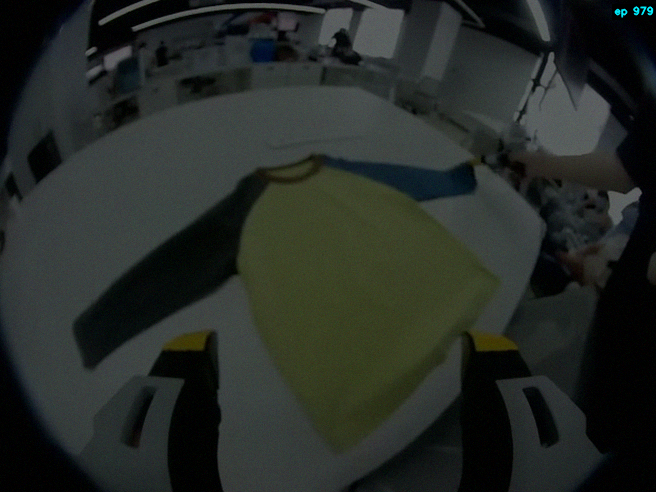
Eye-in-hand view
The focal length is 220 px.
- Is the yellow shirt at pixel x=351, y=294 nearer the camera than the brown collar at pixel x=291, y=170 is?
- yes
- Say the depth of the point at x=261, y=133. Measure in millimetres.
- The depth is 512 millimetres.
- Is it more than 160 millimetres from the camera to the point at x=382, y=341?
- yes
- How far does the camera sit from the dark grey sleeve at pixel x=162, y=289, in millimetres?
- I'd estimate 229 millimetres.
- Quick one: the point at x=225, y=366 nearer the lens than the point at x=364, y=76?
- yes
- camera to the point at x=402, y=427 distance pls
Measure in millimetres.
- Looks like 176 millimetres.
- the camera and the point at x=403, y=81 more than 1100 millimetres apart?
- yes
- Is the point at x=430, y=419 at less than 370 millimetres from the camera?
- yes
